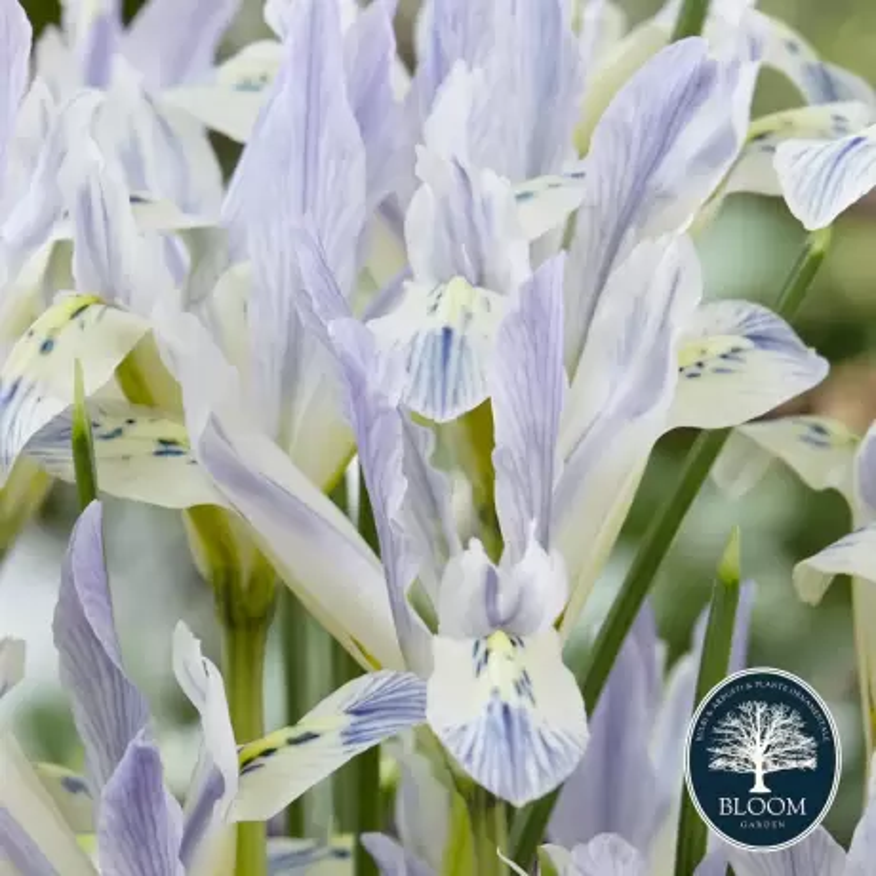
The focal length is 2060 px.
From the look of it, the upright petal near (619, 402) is 23.2 centimeters from the camera.
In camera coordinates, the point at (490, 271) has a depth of 23.3 centimeters.
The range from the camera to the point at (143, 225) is 24.3 centimeters.
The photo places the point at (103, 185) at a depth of 23.3 centimeters.
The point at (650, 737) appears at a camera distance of 26.3 centimeters.
